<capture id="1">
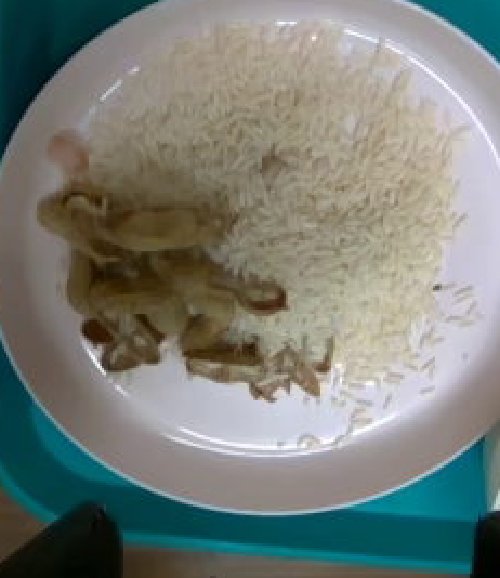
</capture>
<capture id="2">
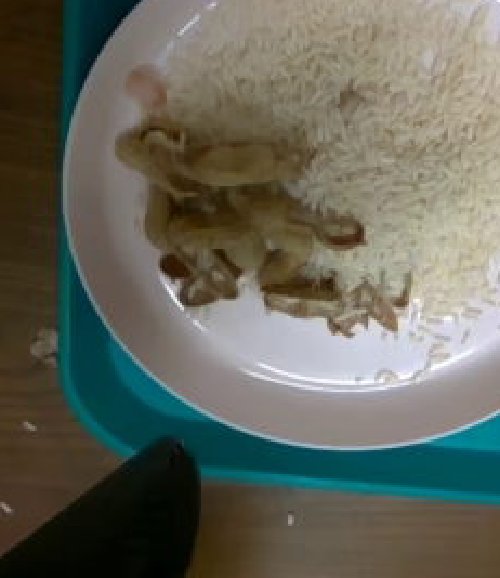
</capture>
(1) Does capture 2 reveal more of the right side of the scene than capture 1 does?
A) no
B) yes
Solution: A
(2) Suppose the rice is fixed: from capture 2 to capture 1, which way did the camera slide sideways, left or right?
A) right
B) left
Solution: A
